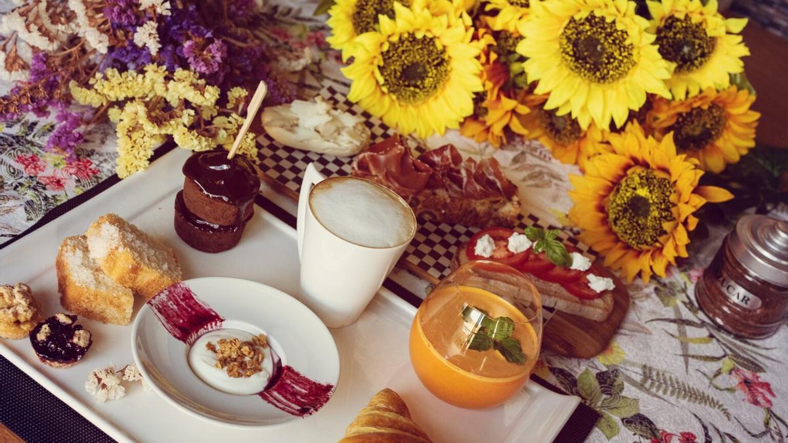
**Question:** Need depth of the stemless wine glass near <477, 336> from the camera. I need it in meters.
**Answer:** Around 0.753m.

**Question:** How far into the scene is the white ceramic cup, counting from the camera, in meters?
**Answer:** 0.772m or so.

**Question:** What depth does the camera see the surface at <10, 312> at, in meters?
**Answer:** Maybe 0.734m.

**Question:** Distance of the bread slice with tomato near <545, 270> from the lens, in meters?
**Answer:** Somewhere near 0.901m.

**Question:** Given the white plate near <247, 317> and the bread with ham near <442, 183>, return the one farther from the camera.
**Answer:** The bread with ham is further away.

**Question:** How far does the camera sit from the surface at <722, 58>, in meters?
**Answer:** Close to 0.957m.

